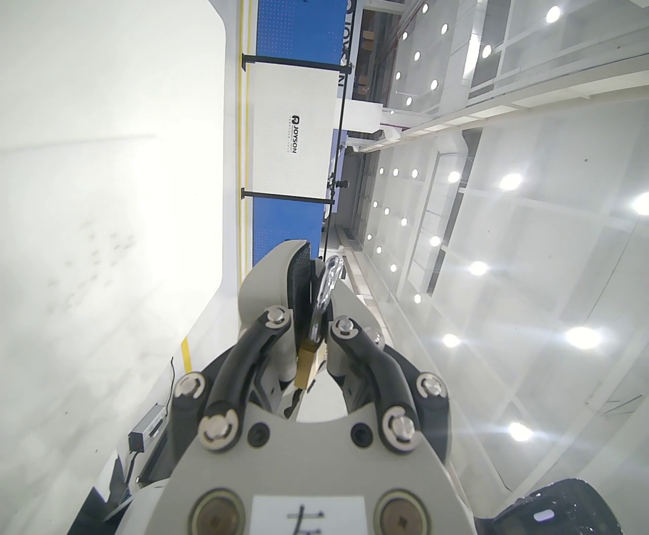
Input: I want to know how far the surface at (364, 267) is from the surface at (449, 243). Reply in plain English.
Output: Looks like 428cm.
Input: I want to know how far the surface at (176, 295) is from the surface at (549, 160). Reply in plain English.
Output: Looks like 847cm.
Input: I want to know how far the surface at (451, 230) is from the surface at (127, 233). Reply in plain English.
Output: Looks like 1024cm.
Input: Estimate how far from the lens the surface at (176, 295) is. Reply in plain English.
Output: The surface at (176, 295) sits about 43cm away.
Input: What is the depth value of the surface at (451, 230)? Reply in plain English.
Output: 894cm.
